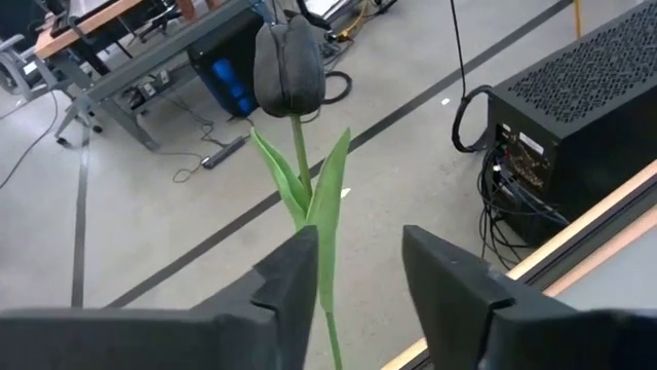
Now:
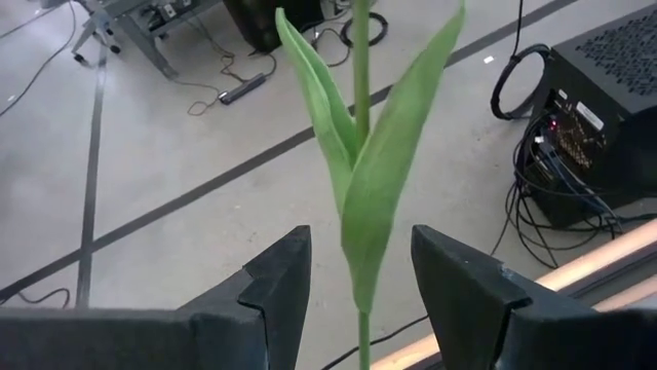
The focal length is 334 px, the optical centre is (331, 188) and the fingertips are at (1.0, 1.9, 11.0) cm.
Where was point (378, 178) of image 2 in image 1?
[322, 223]
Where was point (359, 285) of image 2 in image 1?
[324, 293]
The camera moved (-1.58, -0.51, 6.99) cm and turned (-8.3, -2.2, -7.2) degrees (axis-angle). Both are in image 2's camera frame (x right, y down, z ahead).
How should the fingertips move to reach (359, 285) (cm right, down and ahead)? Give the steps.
In image 1: (324, 293)
Lens distortion: small
Corrected for the turn = (324, 293) rotated by (8.3, 2.2, 7.2) degrees = (327, 241)
Parallax in y = 241 - 285 = -44 px
Pixels from centre = 241 - 188 = 53 px
Depth = (focal length * move down - pixels from centre * move ahead) / parallax = (334 * (-0.51) - 53 * 6.99) / (-44) = (-170.34 - 370.47) / (-44) = -540.81 / (-44) = 12.3 cm
Right of the camera = (x - centre x) * depth / focal length = (359 - 331) * 12.3 / 334 = 1.0 cm
Down from the camera = (y - centre y) * depth / focal length = (285 - 188) * 12.3 / 334 = 3.6 cm
Offset = (right, down, depth) - fingertips = (1.0, 3.6, 12.3) - (1.0, 1.9, 11.0) = (0.0, 1.7, 1.3) cm
Is that point where the fingertips would close? no
